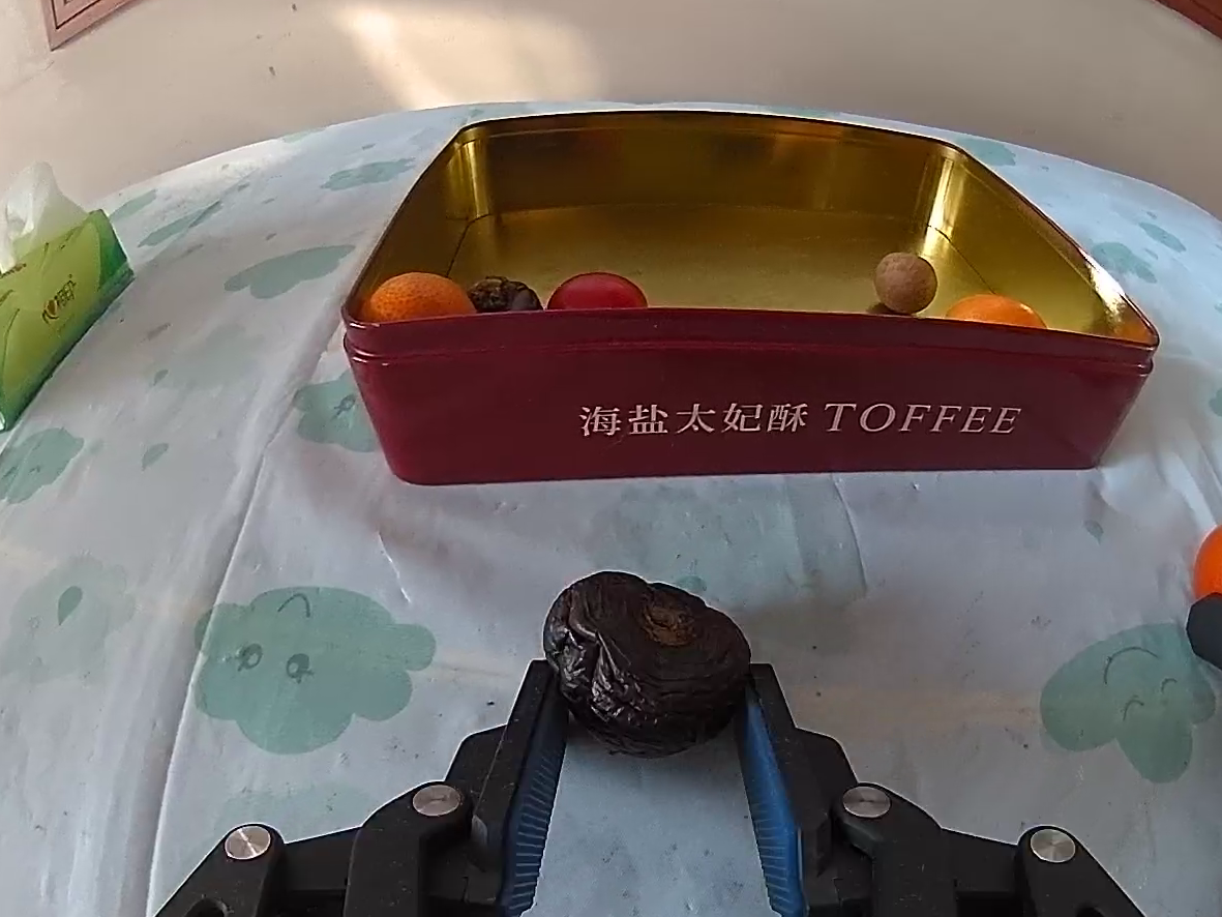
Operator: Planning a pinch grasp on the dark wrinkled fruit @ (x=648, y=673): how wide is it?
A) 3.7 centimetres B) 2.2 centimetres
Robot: A
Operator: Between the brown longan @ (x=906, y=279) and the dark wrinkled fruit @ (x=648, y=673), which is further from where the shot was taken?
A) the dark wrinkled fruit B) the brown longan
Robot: B
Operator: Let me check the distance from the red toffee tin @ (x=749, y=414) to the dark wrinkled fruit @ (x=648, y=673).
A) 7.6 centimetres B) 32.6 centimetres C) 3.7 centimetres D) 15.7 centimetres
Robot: A
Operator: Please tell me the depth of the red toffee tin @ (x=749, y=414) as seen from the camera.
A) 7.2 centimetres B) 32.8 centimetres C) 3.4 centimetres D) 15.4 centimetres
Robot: D
